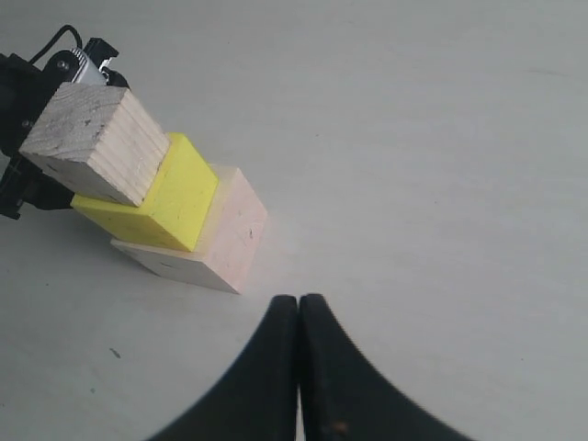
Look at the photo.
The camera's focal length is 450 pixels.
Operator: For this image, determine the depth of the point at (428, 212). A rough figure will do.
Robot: Roughly 0.38m.
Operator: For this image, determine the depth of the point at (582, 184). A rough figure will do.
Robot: Roughly 0.36m.
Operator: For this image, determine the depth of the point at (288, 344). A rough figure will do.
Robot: Roughly 0.09m.
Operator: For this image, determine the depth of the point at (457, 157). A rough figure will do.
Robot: Roughly 0.40m.
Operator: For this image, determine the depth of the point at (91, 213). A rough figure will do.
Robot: Roughly 0.30m.
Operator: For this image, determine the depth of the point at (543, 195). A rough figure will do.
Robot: Roughly 0.36m.
